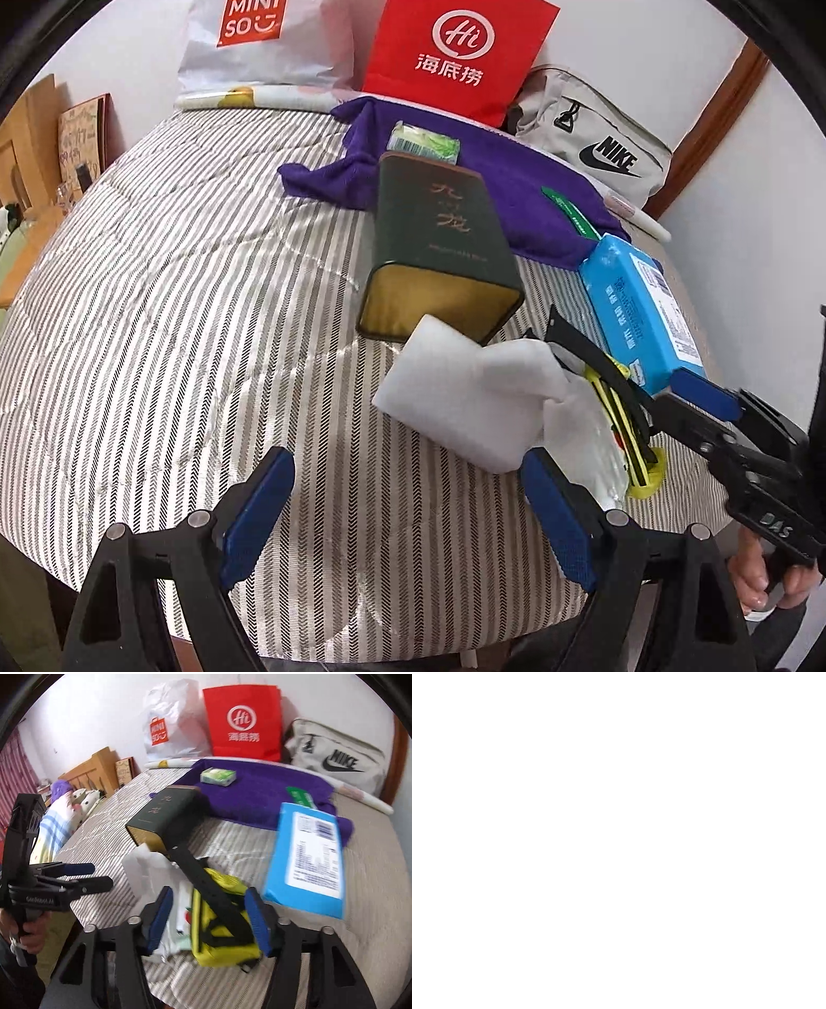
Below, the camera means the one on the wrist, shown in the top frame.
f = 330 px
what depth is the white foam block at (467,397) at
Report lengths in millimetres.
In this image, the depth of the white foam block at (467,397) is roughly 148 millimetres.

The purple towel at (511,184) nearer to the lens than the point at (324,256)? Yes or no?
no

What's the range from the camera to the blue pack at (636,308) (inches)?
In this image, the depth of the blue pack at (636,308) is roughly 8.9 inches.

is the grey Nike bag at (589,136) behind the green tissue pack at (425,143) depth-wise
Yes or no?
yes

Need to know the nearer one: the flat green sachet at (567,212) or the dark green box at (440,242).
In the comparison between the flat green sachet at (567,212) and the dark green box at (440,242), the closer to the camera is the dark green box.

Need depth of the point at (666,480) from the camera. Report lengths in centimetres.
The point at (666,480) has a depth from the camera of 20.7 centimetres.

